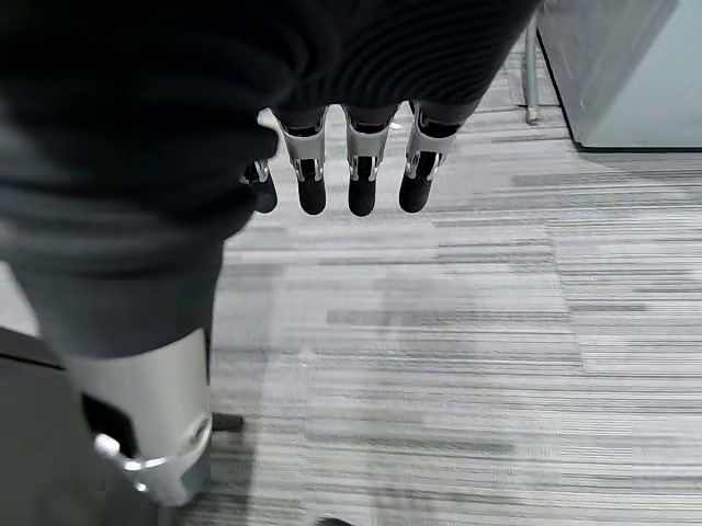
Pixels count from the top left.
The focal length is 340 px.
[request] If I'm looking through this camera, how far away is the spot at (692, 53) in cm?
[reply] 51.7
[request] Of the spot at (94, 233) and the spot at (310, 267), which one is farther from the camera?
[reply] spot at (310, 267)
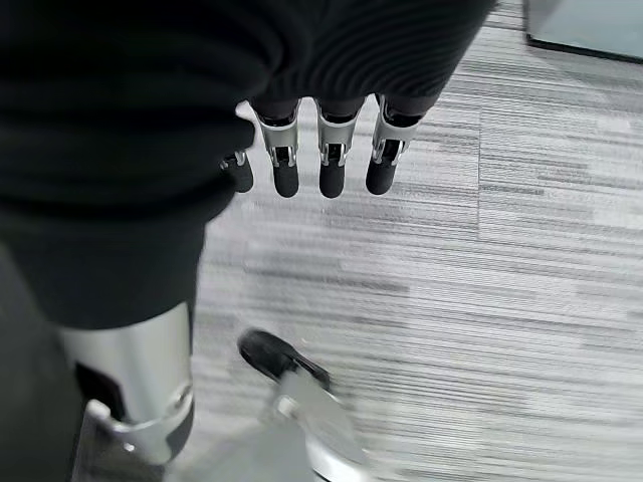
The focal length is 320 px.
[request] If I'm looking through this camera, how far away is the spot at (43, 137) in cm?
[reply] 4.0
[request] Of the spot at (421, 430) and the spot at (534, 132), which one is farther from the camera?
[reply] spot at (534, 132)
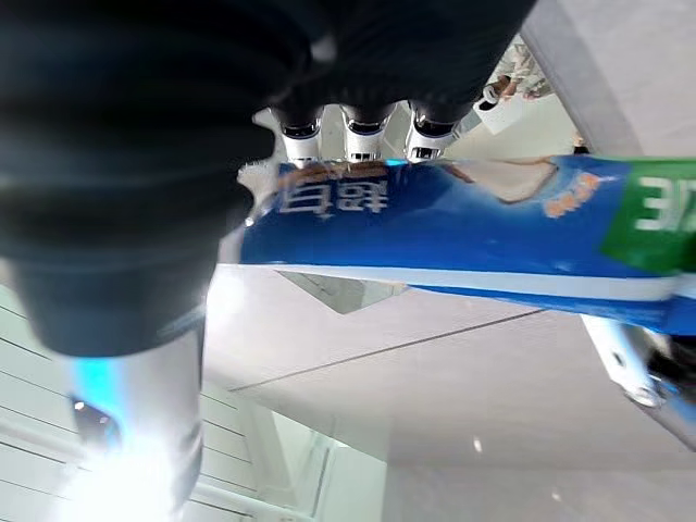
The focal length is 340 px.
[request] If I'm looking through this camera, how far away is the spot at (178, 377) in cm?
[reply] 7.7
[request] Of the spot at (424, 278) and the spot at (191, 220), which one is farther from the camera?
[reply] spot at (424, 278)
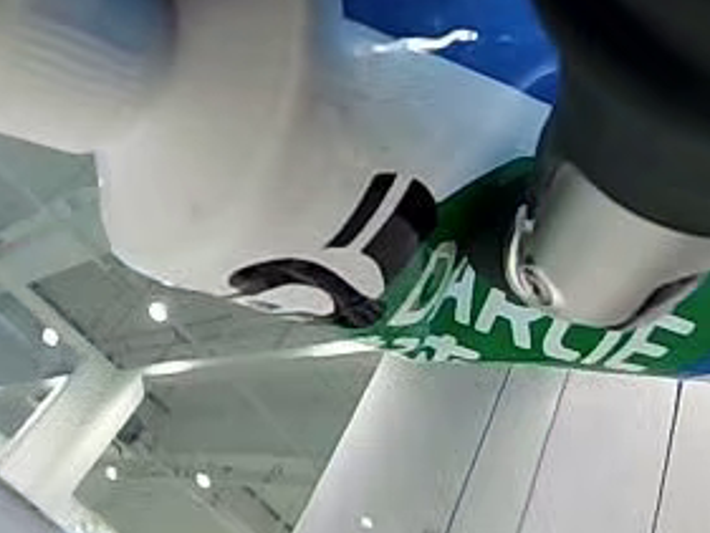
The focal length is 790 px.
[request] If I'm looking through this camera, how far away is the spot at (683, 233) in cm?
[reply] 8.8
[request] Of the spot at (483, 236) and the spot at (41, 135), which one is farther from the camera?
[reply] spot at (483, 236)
